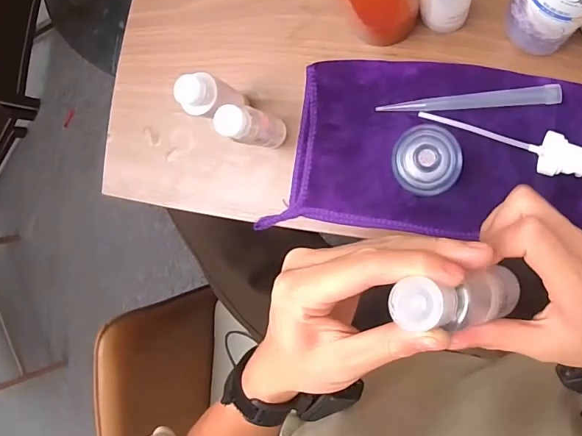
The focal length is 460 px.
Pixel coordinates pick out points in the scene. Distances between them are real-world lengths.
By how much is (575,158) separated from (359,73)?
20.0 cm

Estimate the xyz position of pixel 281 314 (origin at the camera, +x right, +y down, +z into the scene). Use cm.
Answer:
(-0.6, 5.3, 24.8)

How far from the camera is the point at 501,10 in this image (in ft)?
1.118

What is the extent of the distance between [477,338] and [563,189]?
16.6cm

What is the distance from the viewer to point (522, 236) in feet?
0.708

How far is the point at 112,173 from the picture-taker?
1.552 ft

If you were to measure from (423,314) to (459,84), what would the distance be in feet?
0.755

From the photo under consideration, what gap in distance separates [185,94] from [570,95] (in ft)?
1.058

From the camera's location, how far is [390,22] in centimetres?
33.3

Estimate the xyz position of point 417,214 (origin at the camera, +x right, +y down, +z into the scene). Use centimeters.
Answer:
(10.7, -0.2, 37.7)

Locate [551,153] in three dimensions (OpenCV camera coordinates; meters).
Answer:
(0.209, -0.049, 0.321)

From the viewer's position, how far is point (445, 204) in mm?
372

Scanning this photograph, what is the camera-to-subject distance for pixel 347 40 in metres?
0.386

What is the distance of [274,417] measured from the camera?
1.037ft

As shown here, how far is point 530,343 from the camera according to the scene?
0.795 ft

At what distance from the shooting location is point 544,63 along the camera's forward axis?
343 mm
